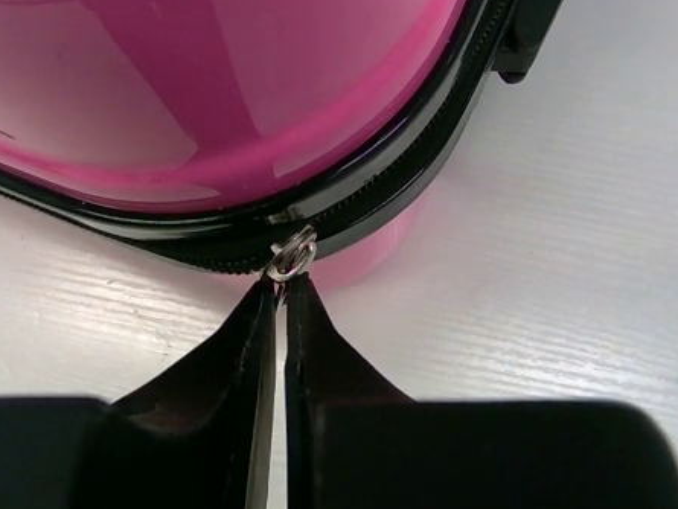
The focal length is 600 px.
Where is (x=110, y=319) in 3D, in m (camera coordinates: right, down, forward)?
(-0.098, 0.028, 0.254)

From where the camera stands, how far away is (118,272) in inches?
10.22

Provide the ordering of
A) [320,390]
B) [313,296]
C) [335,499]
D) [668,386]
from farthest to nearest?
[668,386], [313,296], [320,390], [335,499]

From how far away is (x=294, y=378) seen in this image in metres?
0.088

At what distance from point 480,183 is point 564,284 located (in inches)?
2.04

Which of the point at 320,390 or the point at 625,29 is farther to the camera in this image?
the point at 625,29

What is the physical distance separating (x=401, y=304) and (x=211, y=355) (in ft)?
0.507

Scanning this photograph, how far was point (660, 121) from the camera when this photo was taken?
0.254m

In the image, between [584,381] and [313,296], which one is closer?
[313,296]

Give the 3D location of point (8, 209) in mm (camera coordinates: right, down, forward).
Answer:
(-156, -21, 273)

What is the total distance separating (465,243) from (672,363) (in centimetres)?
8.6

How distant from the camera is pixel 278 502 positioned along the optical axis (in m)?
0.053

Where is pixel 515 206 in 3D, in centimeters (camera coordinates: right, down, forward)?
(7.2, -2.0, 25.0)

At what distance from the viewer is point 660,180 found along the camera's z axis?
24.7 cm

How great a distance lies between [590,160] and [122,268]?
0.204 metres

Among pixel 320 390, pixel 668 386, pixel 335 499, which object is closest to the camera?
pixel 335 499

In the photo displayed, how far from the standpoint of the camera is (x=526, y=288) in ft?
0.791

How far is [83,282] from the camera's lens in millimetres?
260

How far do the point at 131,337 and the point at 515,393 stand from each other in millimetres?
155

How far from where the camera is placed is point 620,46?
10.38 inches

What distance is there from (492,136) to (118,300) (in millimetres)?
176

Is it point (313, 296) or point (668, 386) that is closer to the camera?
point (313, 296)

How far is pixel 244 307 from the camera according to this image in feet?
0.405
